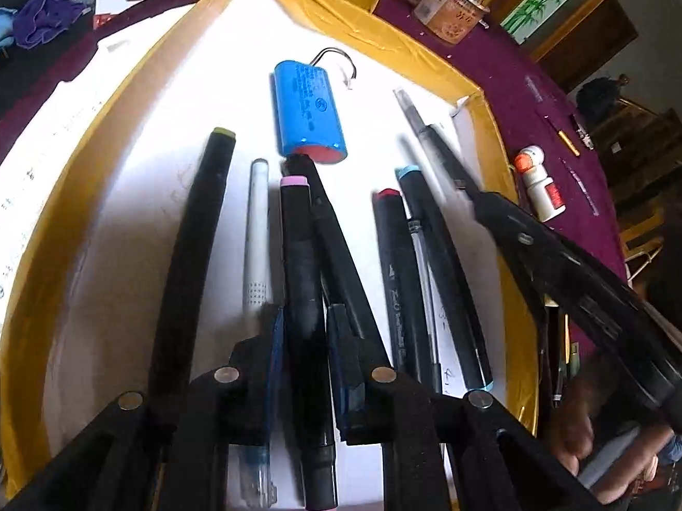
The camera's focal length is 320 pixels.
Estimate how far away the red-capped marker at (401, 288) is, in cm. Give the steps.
Actual size ≈ 1.9 cm
Endpoints: (384, 291), (421, 286)
Apparent size = √((421 − 384)² + (291 − 286)²) = 37 px
Distance = focal length × actual size ÷ apparent size = 320 × 1.9 ÷ 37 = 16.4 cm
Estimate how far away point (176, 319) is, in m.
0.100
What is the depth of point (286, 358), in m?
0.116
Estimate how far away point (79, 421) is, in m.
0.078
